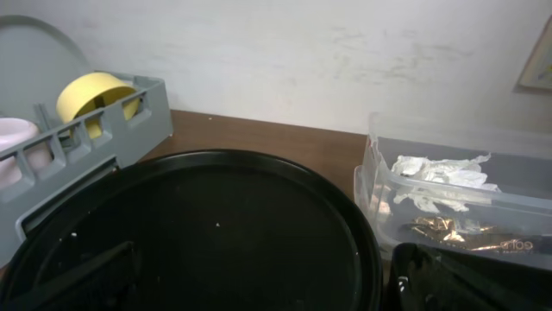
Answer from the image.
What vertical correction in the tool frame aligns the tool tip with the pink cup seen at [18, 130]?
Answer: Down 3.1 centimeters.
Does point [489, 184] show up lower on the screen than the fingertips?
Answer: No.
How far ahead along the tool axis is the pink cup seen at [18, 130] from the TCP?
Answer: Around 21.5 centimeters.
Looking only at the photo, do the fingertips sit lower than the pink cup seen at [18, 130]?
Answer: Yes.
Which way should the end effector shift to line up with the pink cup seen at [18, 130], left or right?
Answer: Left.
